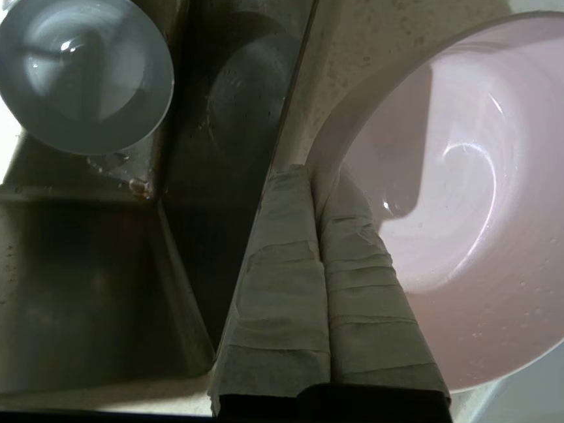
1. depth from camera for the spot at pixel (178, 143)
0.38m
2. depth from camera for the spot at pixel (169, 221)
0.38m
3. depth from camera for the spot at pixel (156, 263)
0.36m
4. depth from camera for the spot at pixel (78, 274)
0.33m
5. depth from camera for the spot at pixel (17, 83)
0.32m
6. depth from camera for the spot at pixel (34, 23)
0.31m
